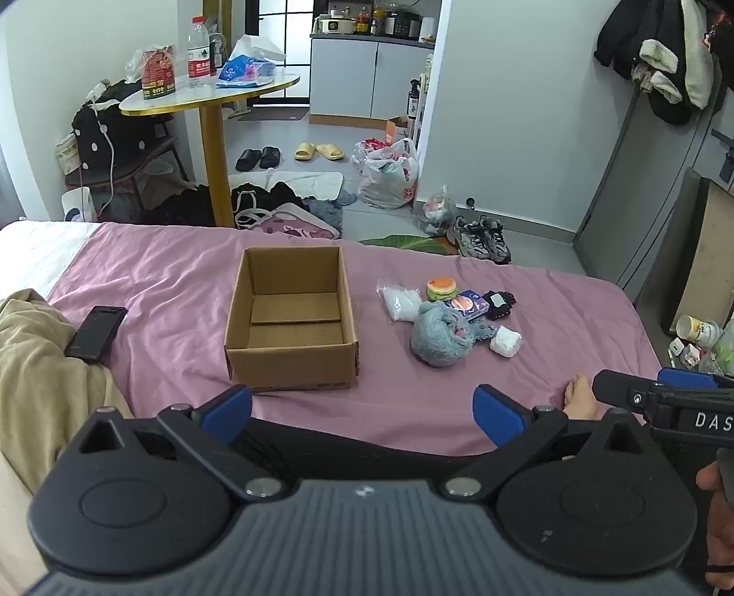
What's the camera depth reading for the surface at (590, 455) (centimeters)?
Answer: Around 6.1 cm.
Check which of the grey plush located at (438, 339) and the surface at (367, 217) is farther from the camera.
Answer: I'd go with the surface at (367, 217).
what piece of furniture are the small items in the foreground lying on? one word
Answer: Bed
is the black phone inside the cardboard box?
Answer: No, it's off to the left
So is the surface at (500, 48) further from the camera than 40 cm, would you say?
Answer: Yes.
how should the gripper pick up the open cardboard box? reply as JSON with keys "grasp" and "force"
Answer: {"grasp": "pinch one side wall at the top rim", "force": "light, so the cardboard doesn't crush"}
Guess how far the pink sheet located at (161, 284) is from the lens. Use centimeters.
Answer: 51.8 cm or so.
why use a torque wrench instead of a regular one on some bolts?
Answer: It lets you tighten the bolt to a set torque, so it's neither too loose nor over-tightened.
